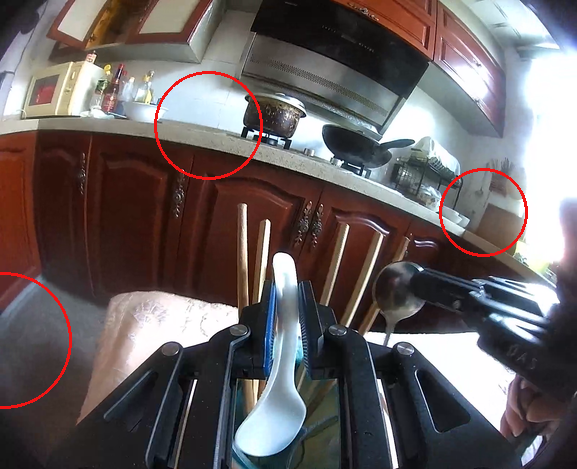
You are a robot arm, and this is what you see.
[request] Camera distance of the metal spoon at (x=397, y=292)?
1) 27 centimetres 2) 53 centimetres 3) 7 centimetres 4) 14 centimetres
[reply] 4
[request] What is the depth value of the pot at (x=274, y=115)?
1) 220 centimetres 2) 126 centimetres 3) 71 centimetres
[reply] 3
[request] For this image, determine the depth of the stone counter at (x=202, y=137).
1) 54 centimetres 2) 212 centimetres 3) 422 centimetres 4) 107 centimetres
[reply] 1
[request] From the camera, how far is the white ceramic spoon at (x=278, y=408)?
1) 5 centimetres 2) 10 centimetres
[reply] 2
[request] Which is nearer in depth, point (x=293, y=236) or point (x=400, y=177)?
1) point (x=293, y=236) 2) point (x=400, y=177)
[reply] 1
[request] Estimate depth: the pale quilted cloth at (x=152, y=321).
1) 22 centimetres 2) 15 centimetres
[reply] 1
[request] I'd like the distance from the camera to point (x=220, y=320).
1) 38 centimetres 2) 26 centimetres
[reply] 2
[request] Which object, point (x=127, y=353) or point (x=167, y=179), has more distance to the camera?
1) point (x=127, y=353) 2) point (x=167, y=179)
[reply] 2
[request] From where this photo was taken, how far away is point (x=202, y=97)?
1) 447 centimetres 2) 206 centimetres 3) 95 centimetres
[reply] 3
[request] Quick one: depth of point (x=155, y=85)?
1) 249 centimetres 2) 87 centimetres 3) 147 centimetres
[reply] 2
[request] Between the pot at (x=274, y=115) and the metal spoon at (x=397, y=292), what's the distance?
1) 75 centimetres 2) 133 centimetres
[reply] 1
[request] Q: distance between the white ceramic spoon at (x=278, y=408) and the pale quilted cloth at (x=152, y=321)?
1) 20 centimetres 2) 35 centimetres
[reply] 1
